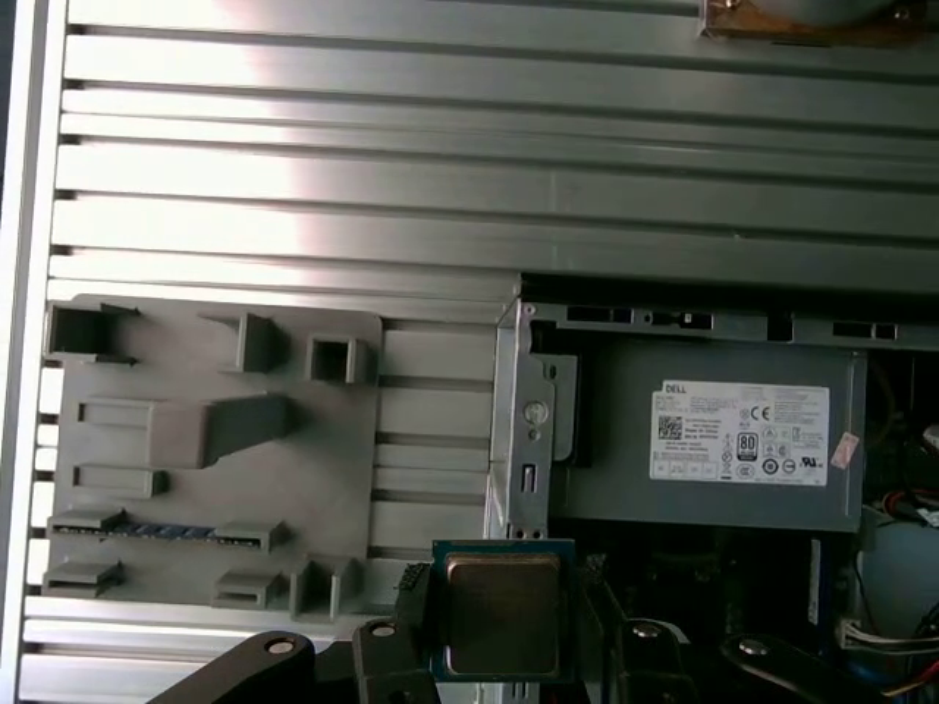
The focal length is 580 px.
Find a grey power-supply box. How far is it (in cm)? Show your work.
Location: (715, 433)
Opposite edges: (592, 427), (862, 441)
Apparent size = sqrt((862 - 592)^2 + (441 - 427)^2) = 270 px
True size: about 11.8 cm
Distance = focal length * true size / apparent size = 580 * 11.8 / 270 = 25.3 cm
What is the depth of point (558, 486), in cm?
24.8
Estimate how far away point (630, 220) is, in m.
0.412
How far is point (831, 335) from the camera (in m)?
0.242
